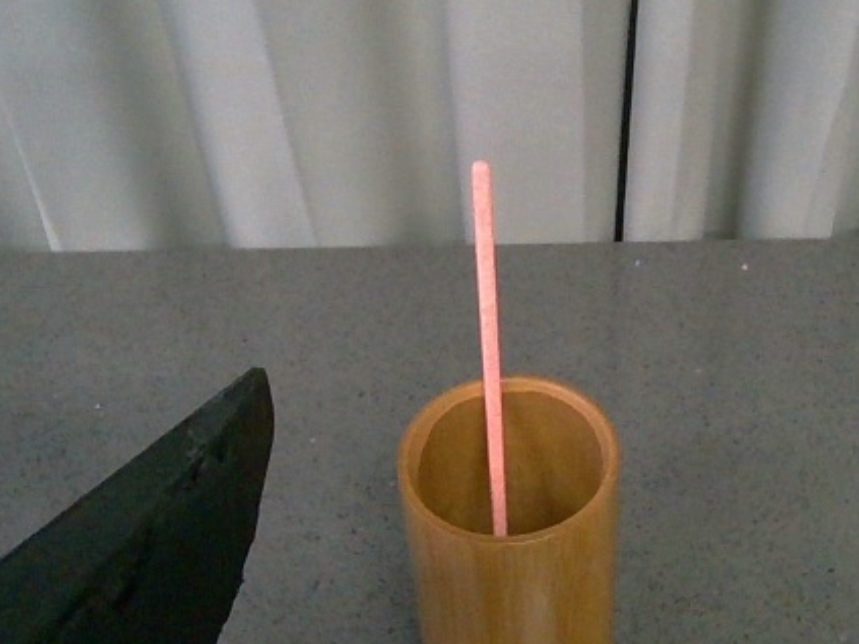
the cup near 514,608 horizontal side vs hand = left
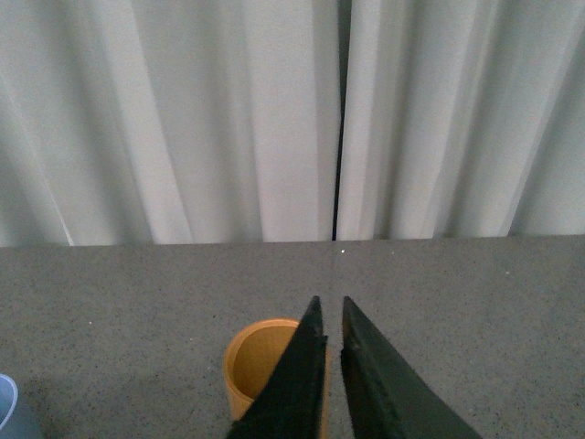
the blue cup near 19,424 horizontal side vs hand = left
